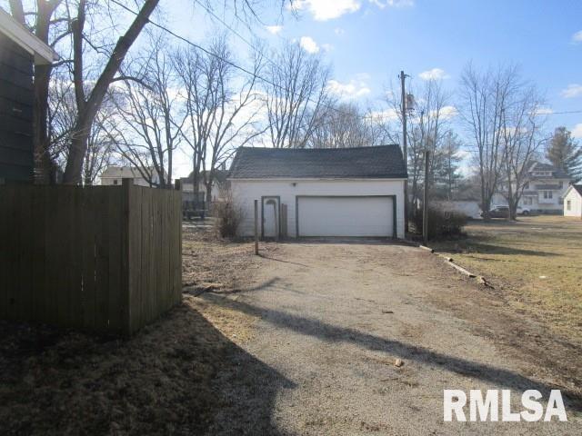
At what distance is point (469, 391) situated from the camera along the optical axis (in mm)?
3580

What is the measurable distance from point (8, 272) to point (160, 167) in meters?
34.7

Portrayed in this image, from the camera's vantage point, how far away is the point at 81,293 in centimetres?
450

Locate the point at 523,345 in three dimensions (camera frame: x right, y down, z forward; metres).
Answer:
(2.69, 1.48, 4.84)

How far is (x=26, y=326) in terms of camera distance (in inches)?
179

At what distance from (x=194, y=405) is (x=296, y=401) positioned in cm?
80

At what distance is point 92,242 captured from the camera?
4.47 m

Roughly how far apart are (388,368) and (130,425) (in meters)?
2.39

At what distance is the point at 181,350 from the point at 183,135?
37.7m

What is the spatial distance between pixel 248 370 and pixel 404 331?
2.25 metres

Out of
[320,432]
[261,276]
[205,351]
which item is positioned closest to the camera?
[320,432]

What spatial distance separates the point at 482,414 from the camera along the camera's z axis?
319 cm

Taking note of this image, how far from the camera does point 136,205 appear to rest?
4.58 m

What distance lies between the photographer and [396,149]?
23312 mm

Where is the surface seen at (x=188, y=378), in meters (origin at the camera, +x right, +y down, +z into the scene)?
(-0.90, 1.42, 3.69)

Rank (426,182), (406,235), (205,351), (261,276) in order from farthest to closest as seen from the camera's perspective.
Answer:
(406,235)
(426,182)
(261,276)
(205,351)

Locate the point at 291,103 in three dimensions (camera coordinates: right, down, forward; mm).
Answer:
(47, -11771, 42750)

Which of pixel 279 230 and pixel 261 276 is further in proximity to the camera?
pixel 279 230

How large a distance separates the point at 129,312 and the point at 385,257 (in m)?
9.92

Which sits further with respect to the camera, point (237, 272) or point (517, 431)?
point (237, 272)

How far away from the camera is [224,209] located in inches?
768

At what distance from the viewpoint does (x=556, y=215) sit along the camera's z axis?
214ft

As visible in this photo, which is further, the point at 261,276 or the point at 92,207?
the point at 261,276
